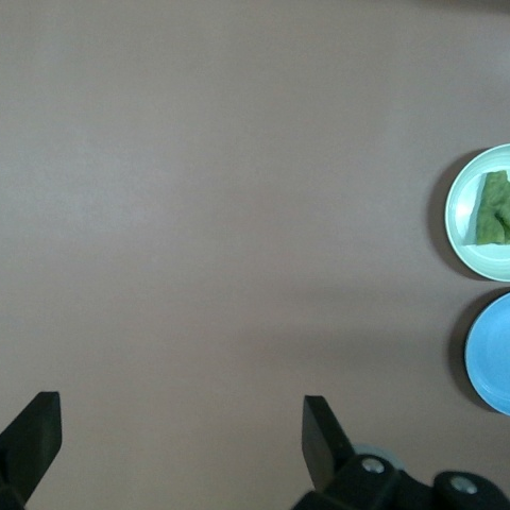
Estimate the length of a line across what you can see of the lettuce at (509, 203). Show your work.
Physical size ≈ 9.4 cm
Opposite edges: (509, 180), (509, 243)
Size in the image = 243 - 180 = 63 px
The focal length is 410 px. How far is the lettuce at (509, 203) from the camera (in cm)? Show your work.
Depth = focal length × physical size / size in the image = 410 × 9.4 / 63 = 61.2 cm
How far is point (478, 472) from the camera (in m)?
0.636
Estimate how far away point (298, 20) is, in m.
0.595
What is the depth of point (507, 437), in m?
0.633
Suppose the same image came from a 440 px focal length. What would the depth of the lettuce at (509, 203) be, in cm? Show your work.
Depth = focal length × physical size / size in the image = 440 × 9.4 / 63 = 65.7 cm
